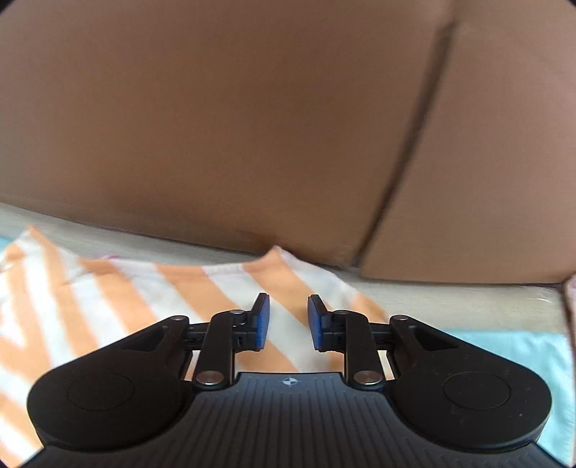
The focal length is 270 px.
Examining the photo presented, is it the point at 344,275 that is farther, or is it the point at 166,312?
the point at 344,275

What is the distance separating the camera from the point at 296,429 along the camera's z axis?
4.2cm

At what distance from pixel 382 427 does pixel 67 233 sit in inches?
11.33

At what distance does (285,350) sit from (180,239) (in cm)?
12.1

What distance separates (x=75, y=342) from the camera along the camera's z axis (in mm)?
120

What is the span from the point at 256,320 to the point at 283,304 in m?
0.083

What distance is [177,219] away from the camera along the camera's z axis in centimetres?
18.7

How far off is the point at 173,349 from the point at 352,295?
14.2cm

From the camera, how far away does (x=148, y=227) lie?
19.9cm

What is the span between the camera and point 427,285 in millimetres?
201

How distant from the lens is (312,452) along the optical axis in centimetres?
3.7

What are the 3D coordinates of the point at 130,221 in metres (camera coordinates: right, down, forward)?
(-0.135, -0.014, 0.195)

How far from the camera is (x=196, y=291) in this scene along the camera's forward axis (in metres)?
0.164

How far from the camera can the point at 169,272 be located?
0.166 meters

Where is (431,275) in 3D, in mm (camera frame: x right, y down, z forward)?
(109, 28, 191)

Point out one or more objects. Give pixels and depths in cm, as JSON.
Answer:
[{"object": "shirt", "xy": [108, 299], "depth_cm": 14.3}]

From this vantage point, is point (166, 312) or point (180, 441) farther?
point (166, 312)

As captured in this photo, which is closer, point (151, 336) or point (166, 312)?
point (151, 336)
